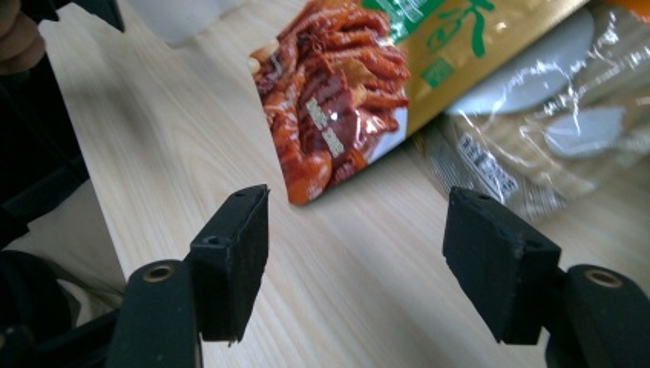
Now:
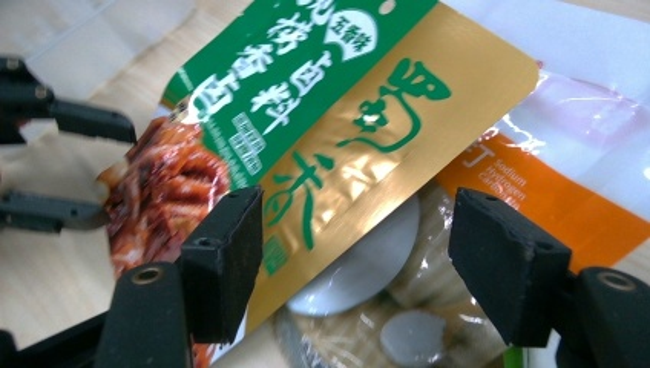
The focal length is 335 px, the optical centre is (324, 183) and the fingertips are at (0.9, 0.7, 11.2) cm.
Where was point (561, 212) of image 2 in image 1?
out of view
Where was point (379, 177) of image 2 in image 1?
out of view
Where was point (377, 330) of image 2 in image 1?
[542, 129]
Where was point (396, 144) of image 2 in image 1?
out of view
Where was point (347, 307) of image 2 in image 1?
[511, 109]
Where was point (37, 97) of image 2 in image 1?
out of view
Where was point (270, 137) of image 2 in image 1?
out of view
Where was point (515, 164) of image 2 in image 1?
out of view
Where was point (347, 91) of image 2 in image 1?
out of view
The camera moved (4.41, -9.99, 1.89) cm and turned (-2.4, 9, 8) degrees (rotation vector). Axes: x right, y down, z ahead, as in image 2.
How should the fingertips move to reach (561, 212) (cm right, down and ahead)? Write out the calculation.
Match in image 1: out of view, so can't triangulate
Depth by eye: about 12.2 cm
Right of the camera = (x - centre x) * depth / focal length = (561 - 324) * 12.2 / 335 = 8.6 cm
Down from the camera = (y - centre y) * depth / focal length = (212 - 183) * 12.2 / 335 = 1.1 cm
Offset = (right, down, depth) - fingertips = (8.6, 1.1, 12.2) - (0.9, 0.7, 11.2) = (7.7, 0.4, 1.0) cm
Between the fingers? no
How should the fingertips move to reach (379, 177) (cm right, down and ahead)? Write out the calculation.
Match in image 1: out of view, so can't triangulate
Depth by eye: about 13.3 cm
Right of the camera = (x - centre x) * depth / focal length = (379 - 324) * 13.3 / 335 = 2.2 cm
Down from the camera = (y - centre y) * depth / focal length = (177 - 183) * 13.3 / 335 = -0.2 cm
Offset = (right, down, depth) - fingertips = (2.2, -0.2, 13.3) - (0.9, 0.7, 11.2) = (1.3, -0.9, 2.1) cm
Between the fingers? no
